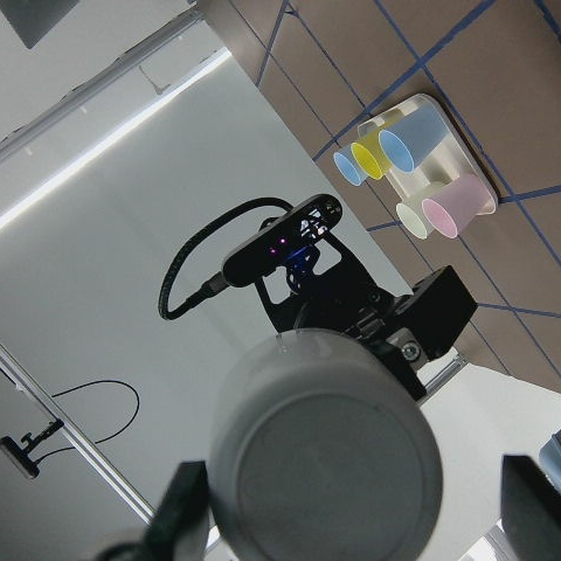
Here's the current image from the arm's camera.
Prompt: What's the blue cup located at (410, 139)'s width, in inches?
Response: around 2.5 in

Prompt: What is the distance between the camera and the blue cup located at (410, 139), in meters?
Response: around 0.783 m

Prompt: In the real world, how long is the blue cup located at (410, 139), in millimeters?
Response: around 99 mm

